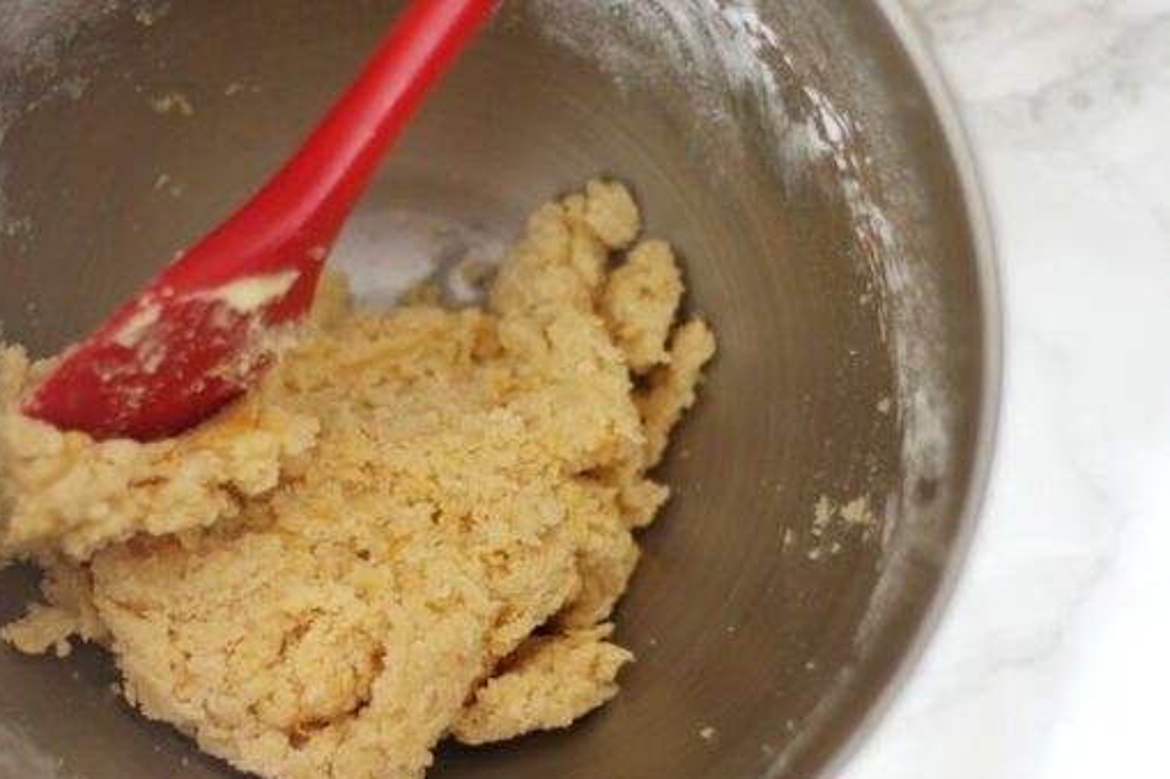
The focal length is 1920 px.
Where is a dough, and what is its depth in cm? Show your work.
Location: (366, 520)
Endpoints: (28, 651), (711, 355)
Size in the image = √((711 − 28)² + (651 − 355)²) = 744 px
True size ≈ 14.5 cm
Depth = focal length × true size / size in the image = 1920 × 14.5 / 744 = 37.4 cm
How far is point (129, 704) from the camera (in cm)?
38.1
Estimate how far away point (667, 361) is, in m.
0.403
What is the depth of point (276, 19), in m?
0.404
